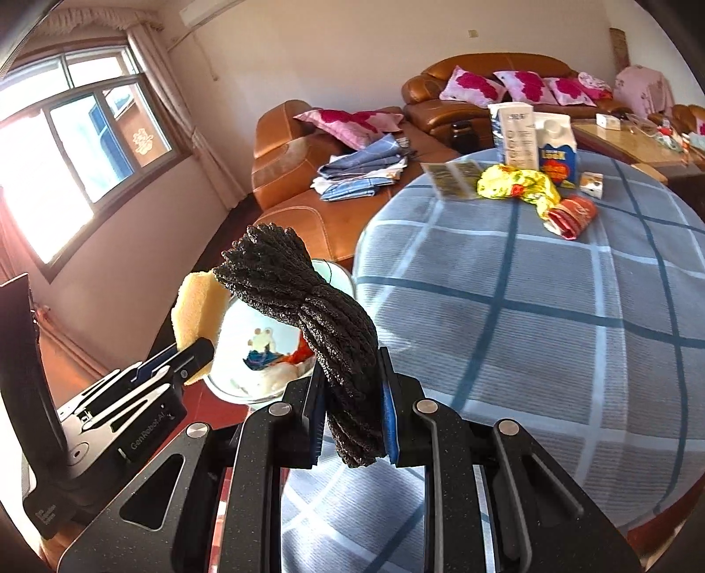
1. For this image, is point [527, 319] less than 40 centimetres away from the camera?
yes
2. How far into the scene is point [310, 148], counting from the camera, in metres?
It's about 1.208 metres away.
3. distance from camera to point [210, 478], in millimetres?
53 millimetres, roughly.
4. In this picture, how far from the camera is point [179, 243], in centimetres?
Roughly 177.2 centimetres from the viewpoint.
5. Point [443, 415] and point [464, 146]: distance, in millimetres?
Best guess: 1948 millimetres.
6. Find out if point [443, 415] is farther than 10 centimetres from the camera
no
